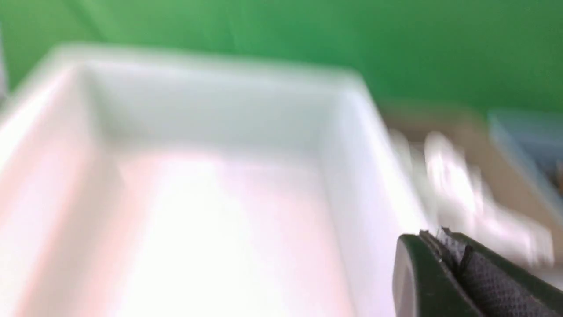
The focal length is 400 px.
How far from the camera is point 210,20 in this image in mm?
520

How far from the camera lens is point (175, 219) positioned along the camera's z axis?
495mm

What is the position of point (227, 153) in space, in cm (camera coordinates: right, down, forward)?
(-8.4, -1.5, 60.4)

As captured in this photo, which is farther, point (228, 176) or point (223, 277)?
point (228, 176)

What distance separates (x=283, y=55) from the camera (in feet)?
1.845

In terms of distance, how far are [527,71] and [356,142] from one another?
1.106ft

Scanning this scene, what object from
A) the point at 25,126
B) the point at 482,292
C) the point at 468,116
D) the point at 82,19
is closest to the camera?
the point at 482,292

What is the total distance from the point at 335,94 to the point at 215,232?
0.790ft

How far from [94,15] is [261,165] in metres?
0.294

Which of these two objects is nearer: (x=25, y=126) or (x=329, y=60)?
(x=25, y=126)

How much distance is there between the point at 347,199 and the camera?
46.9cm

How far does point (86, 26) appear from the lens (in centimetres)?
51.3

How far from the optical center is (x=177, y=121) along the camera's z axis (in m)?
0.553

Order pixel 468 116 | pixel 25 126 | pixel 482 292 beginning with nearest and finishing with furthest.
pixel 482 292
pixel 25 126
pixel 468 116

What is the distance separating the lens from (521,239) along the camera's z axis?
439 millimetres

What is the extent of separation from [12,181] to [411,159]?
452 millimetres

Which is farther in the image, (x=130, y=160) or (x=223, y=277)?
(x=130, y=160)

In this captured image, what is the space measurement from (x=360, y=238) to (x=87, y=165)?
37.3 centimetres

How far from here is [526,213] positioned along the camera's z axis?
50.1 centimetres

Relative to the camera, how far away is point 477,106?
65.1cm

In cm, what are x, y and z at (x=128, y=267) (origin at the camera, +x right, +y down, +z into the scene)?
(-16.9, 11.3, 43.6)

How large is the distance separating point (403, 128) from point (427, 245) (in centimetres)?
57.0

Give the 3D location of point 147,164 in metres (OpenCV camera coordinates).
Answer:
(-0.192, 0.002, 0.563)
